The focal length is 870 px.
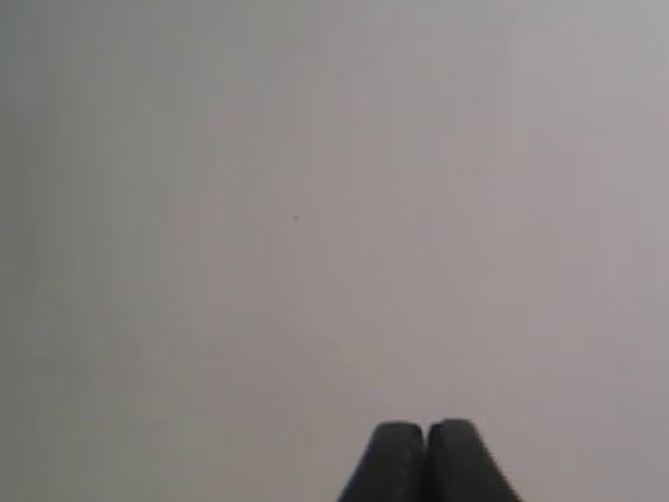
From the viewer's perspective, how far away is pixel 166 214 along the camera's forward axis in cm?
47.6

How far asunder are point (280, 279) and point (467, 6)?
0.581 ft

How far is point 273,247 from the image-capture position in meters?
0.47

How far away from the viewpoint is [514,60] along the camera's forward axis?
45.7 cm

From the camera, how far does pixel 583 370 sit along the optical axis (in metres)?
0.47

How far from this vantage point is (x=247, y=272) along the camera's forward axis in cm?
47.5

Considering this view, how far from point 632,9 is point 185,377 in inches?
12.24

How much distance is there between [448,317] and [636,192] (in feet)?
0.40

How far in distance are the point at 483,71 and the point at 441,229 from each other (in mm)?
88

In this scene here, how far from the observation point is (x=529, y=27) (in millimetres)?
456

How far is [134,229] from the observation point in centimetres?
47.8

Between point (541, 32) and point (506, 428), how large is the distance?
0.22 meters

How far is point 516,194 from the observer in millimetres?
462

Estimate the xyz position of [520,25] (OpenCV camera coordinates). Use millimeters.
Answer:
(99, -120, 456)

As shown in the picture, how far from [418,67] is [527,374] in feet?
0.58

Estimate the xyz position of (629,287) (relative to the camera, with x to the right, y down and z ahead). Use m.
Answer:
(0.160, 0.020, 0.461)

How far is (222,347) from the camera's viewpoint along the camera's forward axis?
479 millimetres

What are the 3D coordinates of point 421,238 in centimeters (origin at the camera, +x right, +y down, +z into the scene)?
(4.7, -0.7, 46.7)
